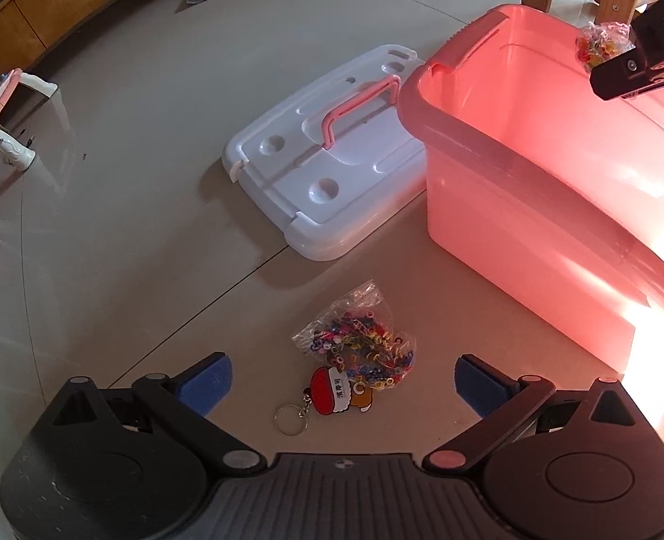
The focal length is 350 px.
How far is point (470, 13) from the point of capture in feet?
1.448

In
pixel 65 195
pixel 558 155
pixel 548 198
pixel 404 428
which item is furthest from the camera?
pixel 65 195

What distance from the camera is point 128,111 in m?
0.469

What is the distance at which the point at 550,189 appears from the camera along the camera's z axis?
5.04 inches

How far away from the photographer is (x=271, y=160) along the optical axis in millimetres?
338

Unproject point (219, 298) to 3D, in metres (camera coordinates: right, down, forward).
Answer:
(-0.104, 0.026, 0.311)

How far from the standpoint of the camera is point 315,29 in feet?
1.527

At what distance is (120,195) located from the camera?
39.1cm

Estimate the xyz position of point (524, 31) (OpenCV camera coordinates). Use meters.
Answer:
(0.153, -0.192, 0.203)

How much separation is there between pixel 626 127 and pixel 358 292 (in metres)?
0.277

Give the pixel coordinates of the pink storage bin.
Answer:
(546,222)

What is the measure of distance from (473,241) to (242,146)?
0.839ft

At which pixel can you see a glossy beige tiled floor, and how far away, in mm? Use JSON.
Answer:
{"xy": [134, 203], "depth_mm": 378}

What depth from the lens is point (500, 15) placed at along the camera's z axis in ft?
0.592

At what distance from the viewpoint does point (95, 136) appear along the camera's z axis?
46.4 centimetres

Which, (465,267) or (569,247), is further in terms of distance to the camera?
(465,267)

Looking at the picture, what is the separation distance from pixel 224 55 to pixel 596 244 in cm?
56.9

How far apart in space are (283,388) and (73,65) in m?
1.049

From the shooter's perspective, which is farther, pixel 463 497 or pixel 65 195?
pixel 65 195

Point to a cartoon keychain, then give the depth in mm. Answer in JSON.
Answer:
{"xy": [333, 395], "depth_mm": 254}
